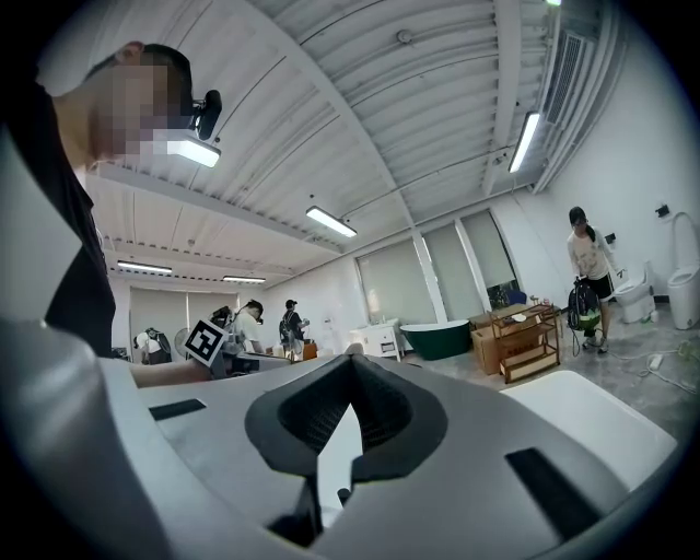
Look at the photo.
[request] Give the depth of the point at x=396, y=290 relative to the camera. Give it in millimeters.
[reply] ~3906mm
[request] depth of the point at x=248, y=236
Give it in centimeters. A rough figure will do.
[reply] ~294cm
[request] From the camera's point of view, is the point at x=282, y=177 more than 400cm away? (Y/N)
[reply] N
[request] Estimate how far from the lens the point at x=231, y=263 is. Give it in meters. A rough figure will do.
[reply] ~3.64m
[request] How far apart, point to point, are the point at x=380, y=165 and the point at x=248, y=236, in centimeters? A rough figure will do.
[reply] ~270cm
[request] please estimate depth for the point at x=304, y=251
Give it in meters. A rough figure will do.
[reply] ~4.24m
